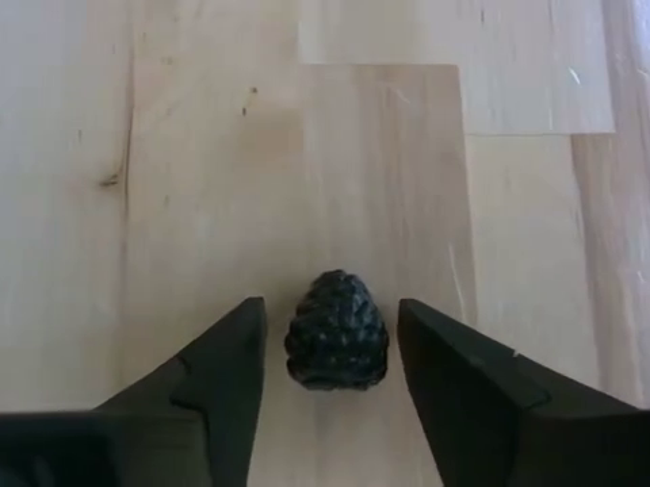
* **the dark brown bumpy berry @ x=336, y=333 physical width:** 0.9 inches
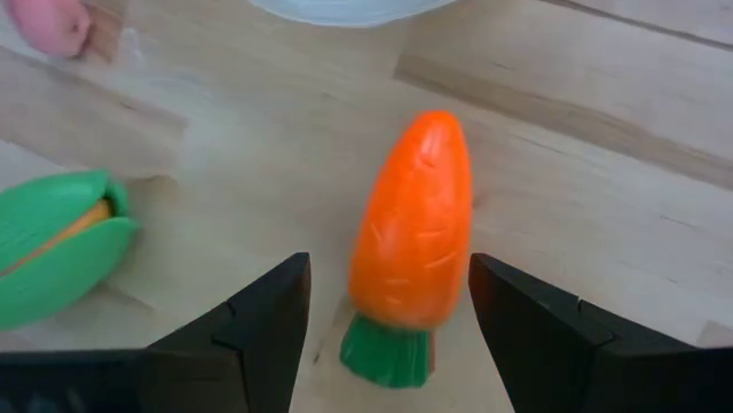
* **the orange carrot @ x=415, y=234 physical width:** 1.3 inches
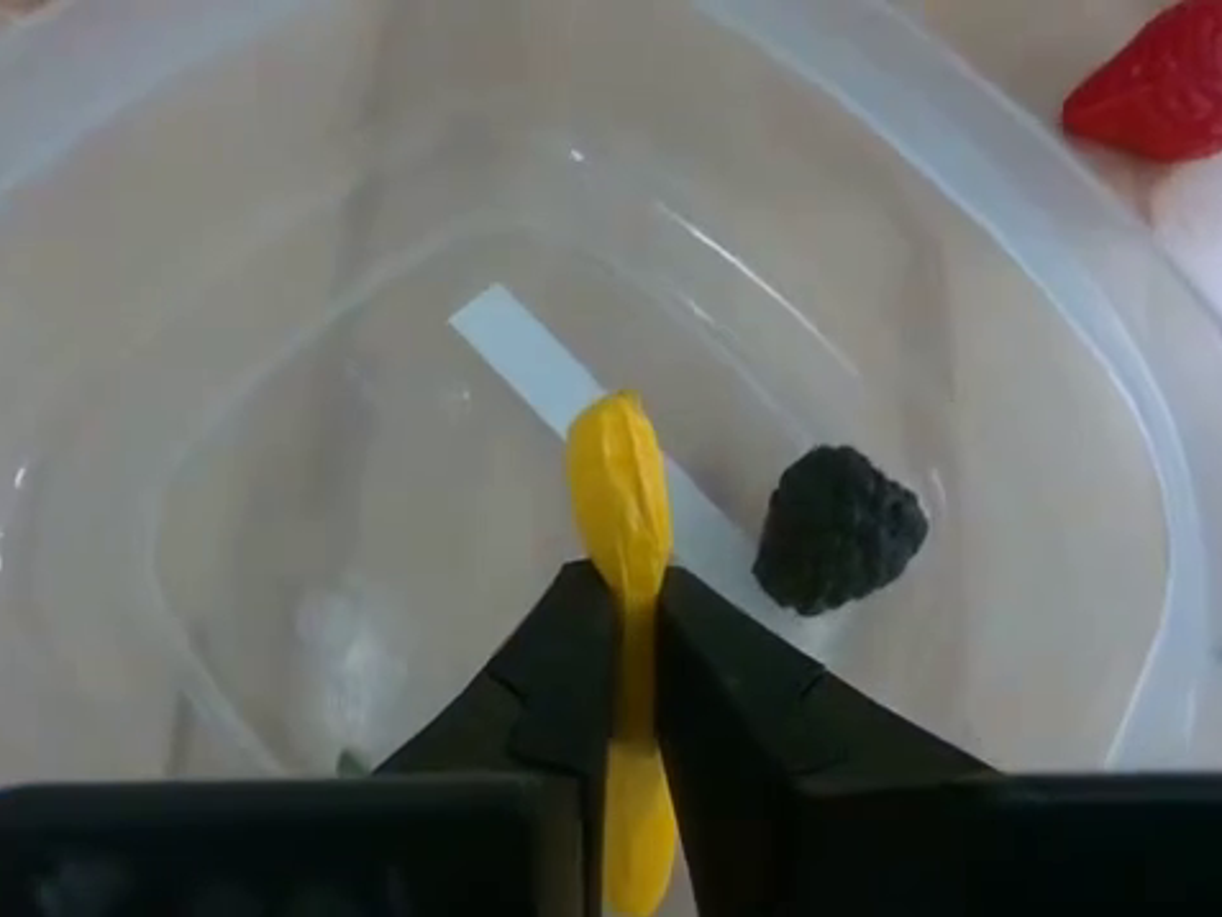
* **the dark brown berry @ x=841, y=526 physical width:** 0.9 inches
